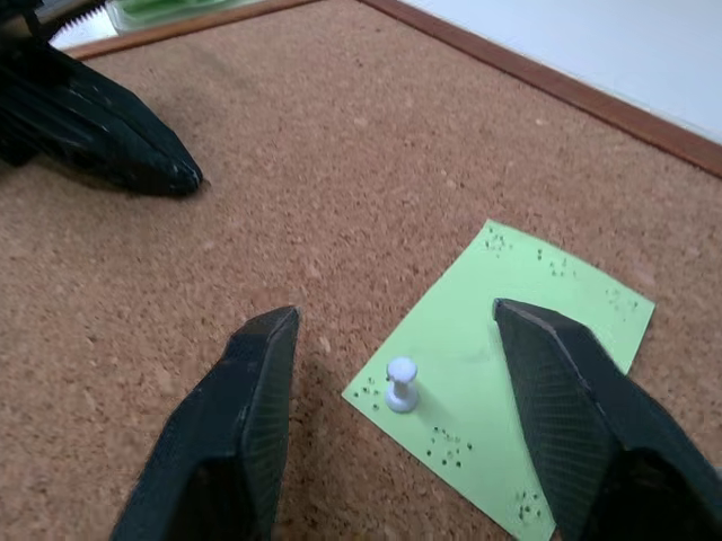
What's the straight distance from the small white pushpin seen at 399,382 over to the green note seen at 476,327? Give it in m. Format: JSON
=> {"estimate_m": 0.034}
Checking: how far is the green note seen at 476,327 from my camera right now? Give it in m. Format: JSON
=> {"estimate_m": 0.119}
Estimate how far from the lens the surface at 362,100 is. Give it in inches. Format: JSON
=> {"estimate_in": 7.9}
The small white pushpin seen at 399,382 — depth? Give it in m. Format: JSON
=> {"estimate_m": 0.096}
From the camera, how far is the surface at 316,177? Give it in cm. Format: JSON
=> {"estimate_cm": 16.4}
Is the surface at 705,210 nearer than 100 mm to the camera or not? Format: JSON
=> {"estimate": false}
